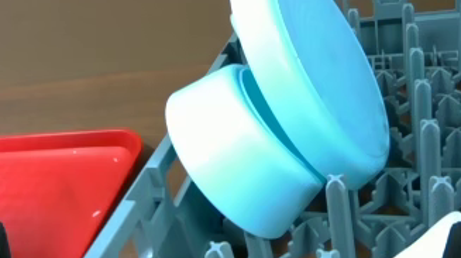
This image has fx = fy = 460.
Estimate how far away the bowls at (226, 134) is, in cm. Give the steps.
Real span ≈ 10.7 cm
Endpoints: (192, 84), (289, 226)
Apparent span = √((289 − 192)² + (226 − 84)²) = 172 px
Depth = focal length × real span / apparent span = 460 × 10.7 / 172 = 28.6 cm
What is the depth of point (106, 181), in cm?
44.4
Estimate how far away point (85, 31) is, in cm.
66.4
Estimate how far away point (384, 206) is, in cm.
33.7
